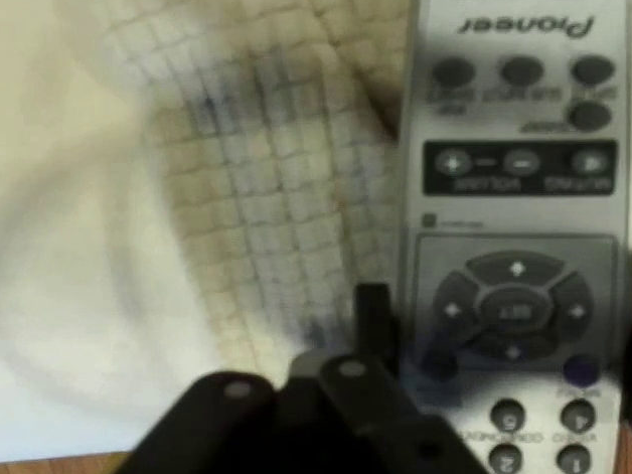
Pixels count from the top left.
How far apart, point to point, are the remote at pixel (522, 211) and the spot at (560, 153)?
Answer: 13 millimetres
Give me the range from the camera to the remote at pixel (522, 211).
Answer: 142 millimetres
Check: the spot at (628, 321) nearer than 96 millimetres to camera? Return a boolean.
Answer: False
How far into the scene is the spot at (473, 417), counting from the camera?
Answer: 149 millimetres
